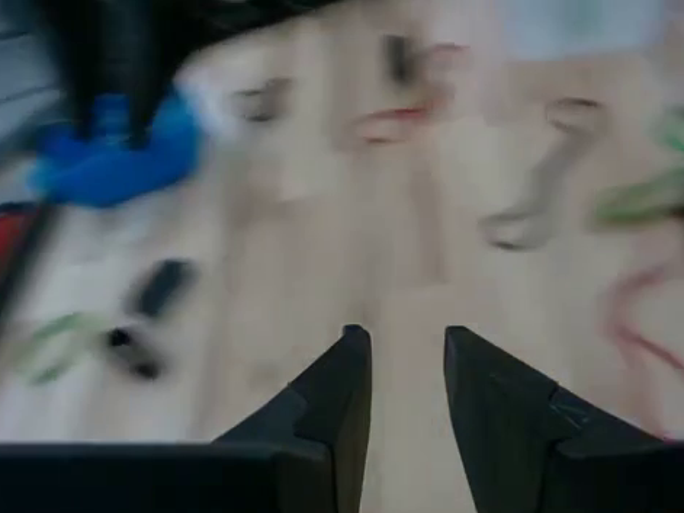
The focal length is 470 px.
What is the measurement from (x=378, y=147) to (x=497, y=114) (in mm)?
100

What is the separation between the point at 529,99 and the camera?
1.210ft

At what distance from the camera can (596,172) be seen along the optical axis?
1.006 ft

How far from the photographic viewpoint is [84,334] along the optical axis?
1.291 ft

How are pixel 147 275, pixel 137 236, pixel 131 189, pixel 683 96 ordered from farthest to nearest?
pixel 131 189 → pixel 137 236 → pixel 147 275 → pixel 683 96

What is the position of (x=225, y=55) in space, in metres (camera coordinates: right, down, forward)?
(-0.146, -0.254, 0.605)

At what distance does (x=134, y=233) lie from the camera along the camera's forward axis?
1.480ft

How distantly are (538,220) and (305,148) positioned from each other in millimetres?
221

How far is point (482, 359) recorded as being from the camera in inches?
3.31

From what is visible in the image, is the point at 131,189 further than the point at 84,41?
Yes

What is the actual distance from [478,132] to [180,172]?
284 mm

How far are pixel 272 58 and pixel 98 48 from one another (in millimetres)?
348

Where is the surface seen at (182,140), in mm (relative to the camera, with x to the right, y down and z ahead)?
(-150, -110, 452)

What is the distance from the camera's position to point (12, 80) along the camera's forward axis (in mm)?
3500

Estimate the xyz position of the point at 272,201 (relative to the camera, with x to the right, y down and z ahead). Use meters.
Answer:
(-0.059, -0.047, 0.408)

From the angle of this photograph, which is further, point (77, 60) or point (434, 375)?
point (434, 375)

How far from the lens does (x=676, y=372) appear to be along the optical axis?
0.728 feet

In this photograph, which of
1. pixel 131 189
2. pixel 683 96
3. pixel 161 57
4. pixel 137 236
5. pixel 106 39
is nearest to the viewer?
pixel 161 57

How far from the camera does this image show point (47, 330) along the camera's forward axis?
1.355 feet

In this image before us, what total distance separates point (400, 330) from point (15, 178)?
296.5 centimetres

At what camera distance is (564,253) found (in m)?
0.281

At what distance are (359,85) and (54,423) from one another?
0.386m

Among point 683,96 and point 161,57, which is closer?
point 161,57
